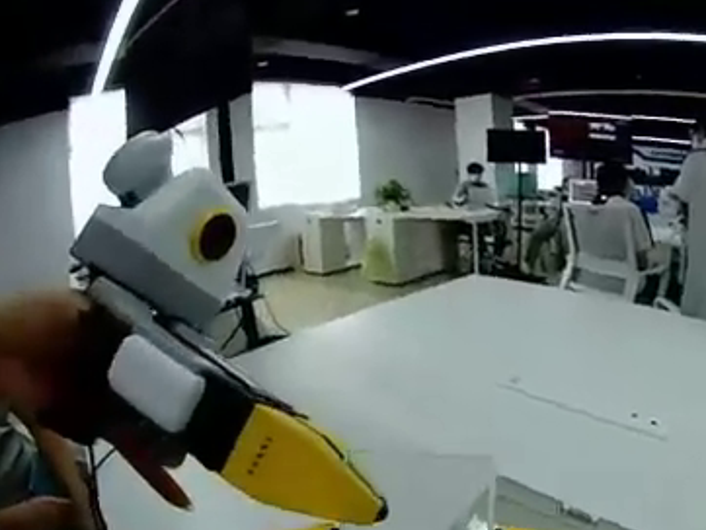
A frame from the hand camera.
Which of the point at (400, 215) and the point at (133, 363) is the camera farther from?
Looks like the point at (400, 215).
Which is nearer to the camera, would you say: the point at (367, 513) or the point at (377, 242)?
It's the point at (367, 513).
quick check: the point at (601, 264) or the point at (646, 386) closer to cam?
The closer one is the point at (646, 386).
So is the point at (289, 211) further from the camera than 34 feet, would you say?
No.
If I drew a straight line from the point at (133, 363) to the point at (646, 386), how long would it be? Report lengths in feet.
Looks like 2.3 feet.
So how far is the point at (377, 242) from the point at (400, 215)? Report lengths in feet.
Best guess: 1.3 feet.
